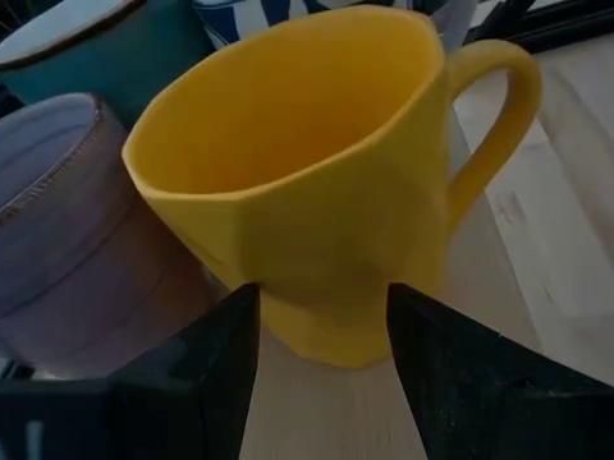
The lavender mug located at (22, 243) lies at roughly 10.3 cm from the camera.
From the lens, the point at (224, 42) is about 15.3 cm away.
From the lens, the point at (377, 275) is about 11.3 cm away.
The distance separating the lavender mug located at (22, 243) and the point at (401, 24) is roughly 11.6 cm.
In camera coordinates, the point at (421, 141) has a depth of 9.1 cm.
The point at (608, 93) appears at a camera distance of 42.3 cm.
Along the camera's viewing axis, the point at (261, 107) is 15.0 cm out.
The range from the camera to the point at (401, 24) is 11.5 cm.
